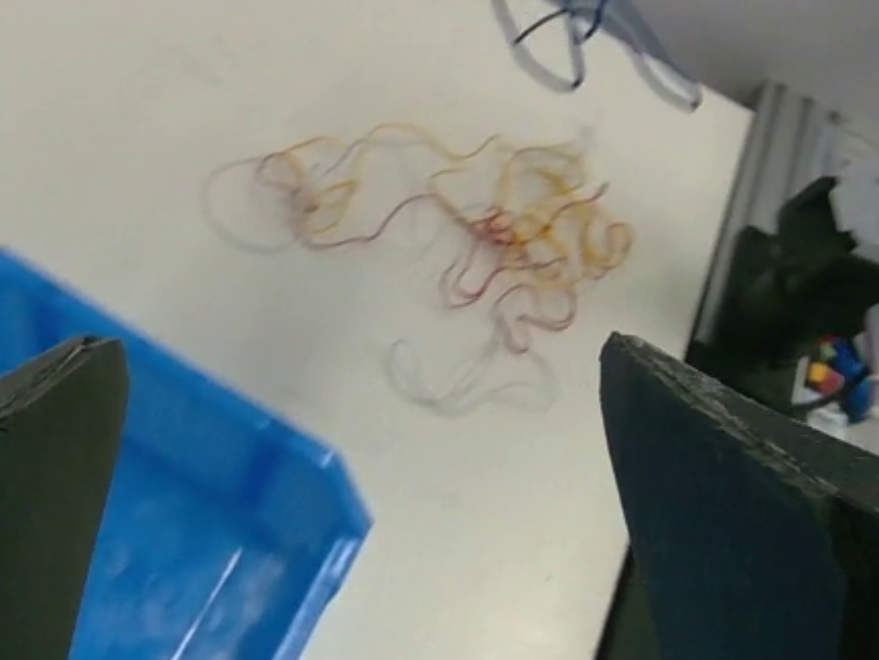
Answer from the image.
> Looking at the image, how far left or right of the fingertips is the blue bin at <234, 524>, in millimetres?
77 left
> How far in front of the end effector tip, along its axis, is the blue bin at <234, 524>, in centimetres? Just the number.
12.0
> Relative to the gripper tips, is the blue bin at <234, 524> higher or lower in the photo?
lower
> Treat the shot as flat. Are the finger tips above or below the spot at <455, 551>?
above
